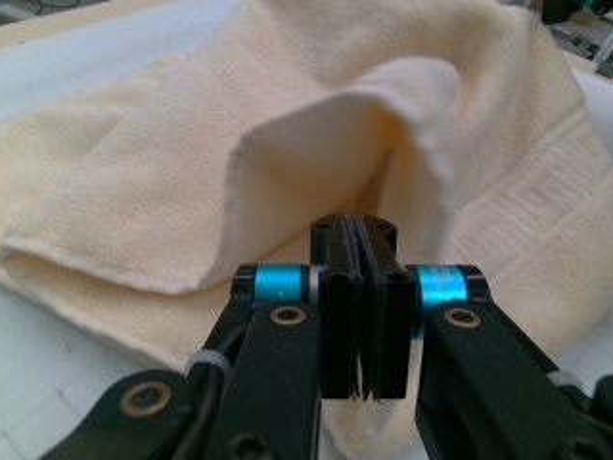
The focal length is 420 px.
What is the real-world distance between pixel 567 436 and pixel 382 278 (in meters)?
0.039

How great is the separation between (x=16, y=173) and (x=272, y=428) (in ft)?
0.809

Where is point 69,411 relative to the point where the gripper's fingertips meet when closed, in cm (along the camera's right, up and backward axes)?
(-9.9, -6.0, -4.2)

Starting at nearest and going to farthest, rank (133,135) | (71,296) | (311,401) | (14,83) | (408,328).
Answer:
(311,401) < (408,328) < (71,296) < (133,135) < (14,83)

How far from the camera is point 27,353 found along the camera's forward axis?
6.57 inches

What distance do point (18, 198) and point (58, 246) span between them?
73 mm

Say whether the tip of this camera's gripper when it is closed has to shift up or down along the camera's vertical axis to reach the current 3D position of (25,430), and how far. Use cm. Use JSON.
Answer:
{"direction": "down", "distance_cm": 6.5}

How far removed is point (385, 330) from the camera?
0.080 metres

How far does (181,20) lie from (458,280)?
398 mm

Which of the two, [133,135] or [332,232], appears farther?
[133,135]

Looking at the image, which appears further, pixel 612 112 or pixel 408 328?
pixel 612 112

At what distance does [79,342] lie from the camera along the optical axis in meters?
0.173

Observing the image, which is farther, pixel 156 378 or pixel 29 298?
pixel 29 298

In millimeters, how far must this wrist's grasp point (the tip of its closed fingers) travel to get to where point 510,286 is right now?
119

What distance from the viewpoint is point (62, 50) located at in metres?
0.325

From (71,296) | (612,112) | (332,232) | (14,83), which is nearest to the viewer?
(332,232)

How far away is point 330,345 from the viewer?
0.083 meters

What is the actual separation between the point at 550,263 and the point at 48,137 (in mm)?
290

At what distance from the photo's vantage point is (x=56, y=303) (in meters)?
0.170

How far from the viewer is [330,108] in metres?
0.135

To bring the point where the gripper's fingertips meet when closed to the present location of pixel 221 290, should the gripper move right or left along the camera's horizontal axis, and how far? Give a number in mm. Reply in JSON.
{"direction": "left", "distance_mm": 50}

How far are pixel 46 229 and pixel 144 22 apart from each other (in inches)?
10.99

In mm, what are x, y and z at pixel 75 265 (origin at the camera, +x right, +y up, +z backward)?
(-96, -15, -172)

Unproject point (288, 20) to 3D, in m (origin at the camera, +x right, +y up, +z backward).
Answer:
(-0.011, 0.123, -0.243)

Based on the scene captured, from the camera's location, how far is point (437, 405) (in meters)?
0.074

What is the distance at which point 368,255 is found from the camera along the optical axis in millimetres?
91

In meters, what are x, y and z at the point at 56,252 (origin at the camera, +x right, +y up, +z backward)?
(-0.102, -0.009, -0.170)
